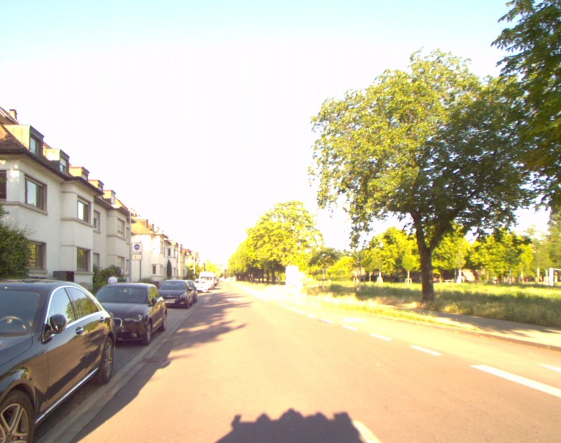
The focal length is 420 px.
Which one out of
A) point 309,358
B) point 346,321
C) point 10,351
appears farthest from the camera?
point 346,321

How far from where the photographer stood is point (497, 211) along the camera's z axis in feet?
58.1

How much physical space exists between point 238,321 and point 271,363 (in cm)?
737

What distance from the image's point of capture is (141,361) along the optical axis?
26.2 ft

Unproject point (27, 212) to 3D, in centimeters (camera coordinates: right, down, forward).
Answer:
(-1174, -44, 1825)

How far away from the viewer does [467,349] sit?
9078 mm

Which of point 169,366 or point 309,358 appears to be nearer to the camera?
point 169,366

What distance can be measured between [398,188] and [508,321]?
230 inches

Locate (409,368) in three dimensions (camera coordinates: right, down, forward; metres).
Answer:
(2.19, 2.56, 7.25)

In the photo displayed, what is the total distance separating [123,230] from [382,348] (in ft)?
96.3

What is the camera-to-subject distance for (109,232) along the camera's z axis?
31225mm

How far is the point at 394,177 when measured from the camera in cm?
1658

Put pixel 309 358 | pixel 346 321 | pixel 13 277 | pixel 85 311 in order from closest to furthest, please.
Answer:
pixel 85 311, pixel 309 358, pixel 13 277, pixel 346 321

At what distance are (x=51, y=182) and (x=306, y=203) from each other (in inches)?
1613

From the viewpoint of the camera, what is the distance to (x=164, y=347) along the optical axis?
974 cm

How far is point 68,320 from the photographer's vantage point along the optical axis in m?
4.50

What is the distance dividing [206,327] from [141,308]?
418 cm

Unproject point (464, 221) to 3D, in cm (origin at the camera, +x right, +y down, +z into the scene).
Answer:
(712, 12, 1756)

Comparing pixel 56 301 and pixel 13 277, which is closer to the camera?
pixel 56 301

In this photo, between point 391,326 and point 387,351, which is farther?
point 391,326

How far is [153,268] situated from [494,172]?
42.3 metres

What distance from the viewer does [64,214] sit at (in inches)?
878

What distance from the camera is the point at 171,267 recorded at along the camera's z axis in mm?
63153
